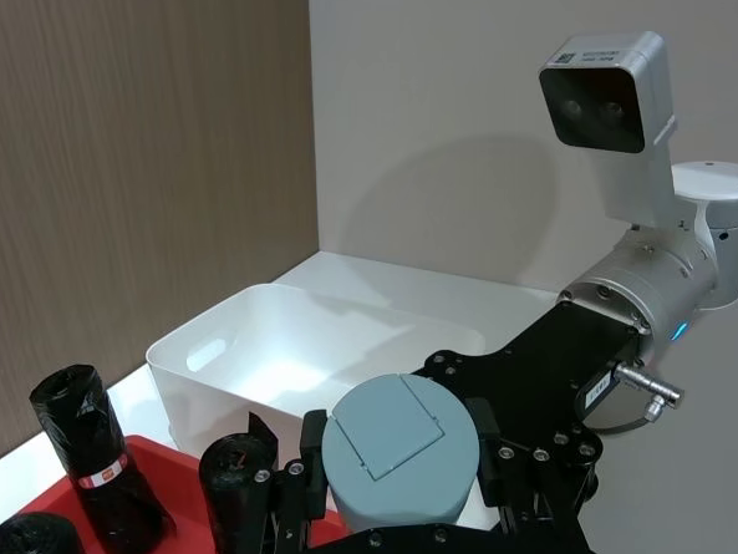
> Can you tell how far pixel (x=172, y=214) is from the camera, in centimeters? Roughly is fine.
Looks like 65 centimeters.
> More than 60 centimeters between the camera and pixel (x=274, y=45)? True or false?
True
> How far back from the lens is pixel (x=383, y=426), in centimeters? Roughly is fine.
The camera is 16 centimeters from pixel (x=383, y=426).
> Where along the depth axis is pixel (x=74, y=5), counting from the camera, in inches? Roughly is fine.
Approximately 19 inches.
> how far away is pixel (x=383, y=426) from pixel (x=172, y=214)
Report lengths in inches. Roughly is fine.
Somewhere around 22 inches.
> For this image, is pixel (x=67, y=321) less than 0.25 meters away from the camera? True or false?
False
